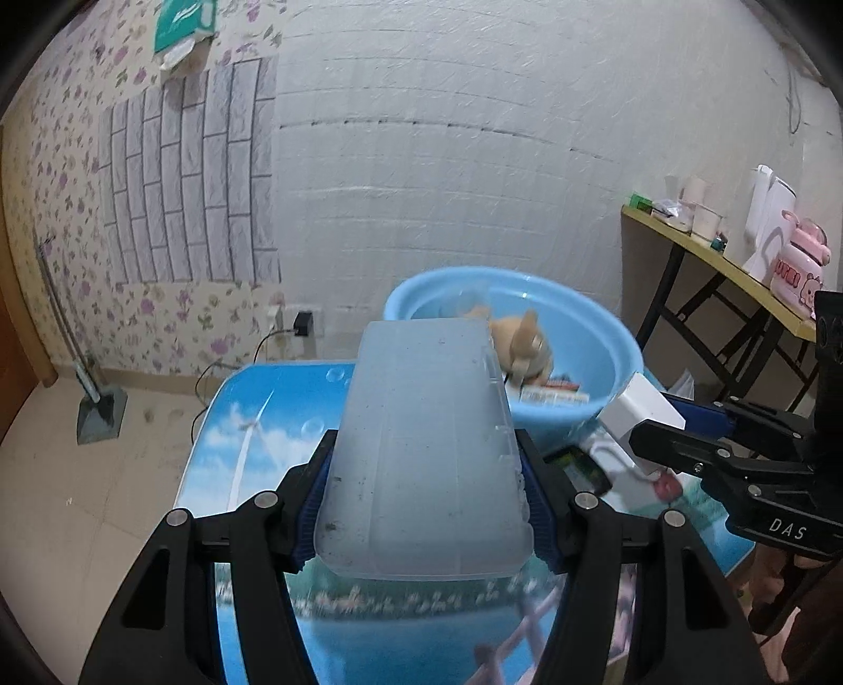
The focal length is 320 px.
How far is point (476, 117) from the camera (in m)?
0.564
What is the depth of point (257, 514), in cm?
6.6
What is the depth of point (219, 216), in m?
0.644
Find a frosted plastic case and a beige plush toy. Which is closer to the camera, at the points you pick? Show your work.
Frosted plastic case: pixel (425, 498), depth ≈ 8.6 cm
Beige plush toy: pixel (522, 348), depth ≈ 23.8 cm
Compare the depths: 8.6 < 23.8
Closer: frosted plastic case
